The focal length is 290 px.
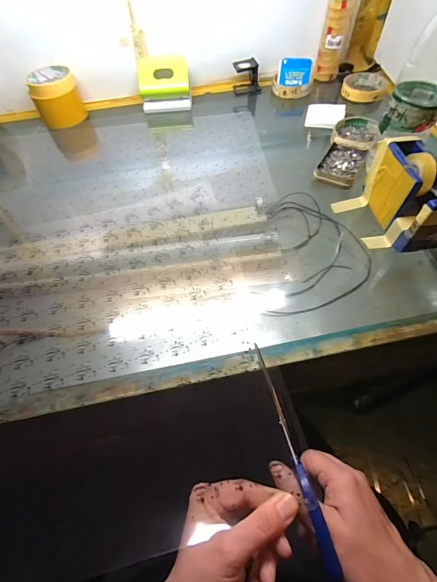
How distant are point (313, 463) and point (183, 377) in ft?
0.47

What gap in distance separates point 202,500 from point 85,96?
0.75 m

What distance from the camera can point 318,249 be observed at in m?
0.60

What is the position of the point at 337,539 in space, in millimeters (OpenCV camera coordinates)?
(88, 185, 216)

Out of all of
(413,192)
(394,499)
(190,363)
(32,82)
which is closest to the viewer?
(190,363)

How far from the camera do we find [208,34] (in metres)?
0.59

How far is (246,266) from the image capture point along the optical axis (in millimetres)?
371

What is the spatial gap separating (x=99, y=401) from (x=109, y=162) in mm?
408

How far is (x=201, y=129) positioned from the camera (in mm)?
562

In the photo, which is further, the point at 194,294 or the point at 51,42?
the point at 51,42

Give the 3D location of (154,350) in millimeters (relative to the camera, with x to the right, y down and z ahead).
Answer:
(-70, 65, 316)

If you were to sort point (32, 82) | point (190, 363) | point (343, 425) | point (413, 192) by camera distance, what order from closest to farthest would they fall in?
point (190, 363) < point (413, 192) < point (32, 82) < point (343, 425)

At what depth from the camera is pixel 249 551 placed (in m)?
0.20

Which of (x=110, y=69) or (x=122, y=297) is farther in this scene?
(x=110, y=69)

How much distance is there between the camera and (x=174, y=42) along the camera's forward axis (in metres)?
0.58

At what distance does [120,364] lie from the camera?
0.31m

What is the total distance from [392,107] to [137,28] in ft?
1.61

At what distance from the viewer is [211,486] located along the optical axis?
0.24m

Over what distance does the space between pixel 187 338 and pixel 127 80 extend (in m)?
0.59

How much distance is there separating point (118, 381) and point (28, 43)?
66.1 centimetres

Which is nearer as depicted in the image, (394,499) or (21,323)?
(21,323)

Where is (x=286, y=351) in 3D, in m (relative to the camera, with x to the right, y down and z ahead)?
(0.074, 0.066, 0.314)

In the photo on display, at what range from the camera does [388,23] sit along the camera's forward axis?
60.4 centimetres
